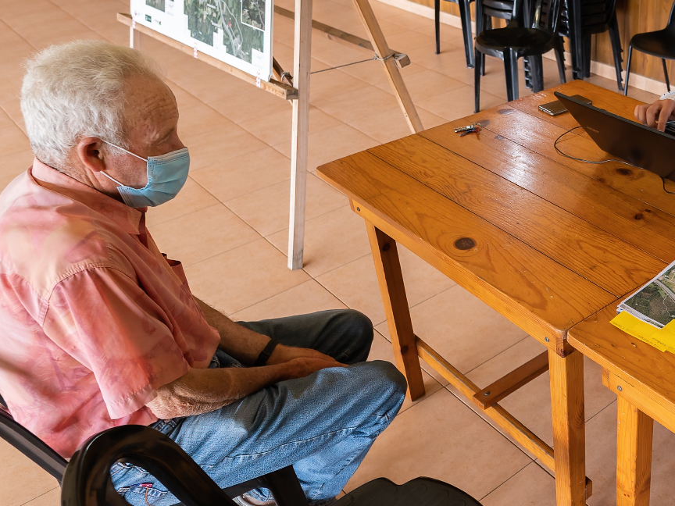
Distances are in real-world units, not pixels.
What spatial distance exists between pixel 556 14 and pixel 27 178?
2.88 metres

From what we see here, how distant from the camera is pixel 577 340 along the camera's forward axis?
106 cm

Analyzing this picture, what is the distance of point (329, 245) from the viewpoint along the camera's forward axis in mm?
2902

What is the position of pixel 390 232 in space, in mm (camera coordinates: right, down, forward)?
(126, -48, 1531)

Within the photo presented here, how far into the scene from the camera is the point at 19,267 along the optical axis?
4.02 feet

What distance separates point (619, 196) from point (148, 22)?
2.73 m

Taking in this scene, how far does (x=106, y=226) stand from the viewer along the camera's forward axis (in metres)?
1.29

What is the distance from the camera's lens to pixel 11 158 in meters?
4.09

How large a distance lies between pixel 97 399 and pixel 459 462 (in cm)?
99

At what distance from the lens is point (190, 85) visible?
4771 mm

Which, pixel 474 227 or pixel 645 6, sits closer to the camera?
pixel 474 227

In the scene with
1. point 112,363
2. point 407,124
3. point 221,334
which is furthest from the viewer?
point 407,124

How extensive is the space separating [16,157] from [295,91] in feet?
7.18

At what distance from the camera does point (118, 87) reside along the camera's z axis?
129 cm

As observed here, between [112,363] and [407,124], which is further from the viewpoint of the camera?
[407,124]

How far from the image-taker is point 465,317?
7.76 feet

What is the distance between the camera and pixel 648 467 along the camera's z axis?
1266mm

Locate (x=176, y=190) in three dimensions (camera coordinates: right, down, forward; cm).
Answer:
(-30, -13, 143)

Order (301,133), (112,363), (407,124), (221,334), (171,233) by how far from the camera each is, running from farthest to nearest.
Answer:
(407,124) > (171,233) > (301,133) > (221,334) > (112,363)

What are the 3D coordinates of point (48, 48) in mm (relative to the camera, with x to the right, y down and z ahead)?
(-495, -370, 1335)

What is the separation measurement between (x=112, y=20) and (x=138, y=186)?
5.37 metres

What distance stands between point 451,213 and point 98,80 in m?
0.71

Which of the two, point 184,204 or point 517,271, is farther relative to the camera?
point 184,204
